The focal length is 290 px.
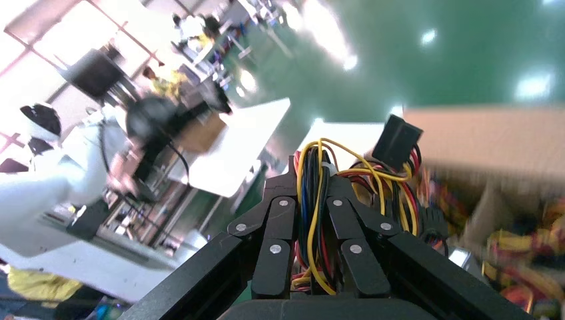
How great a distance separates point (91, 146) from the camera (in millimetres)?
749
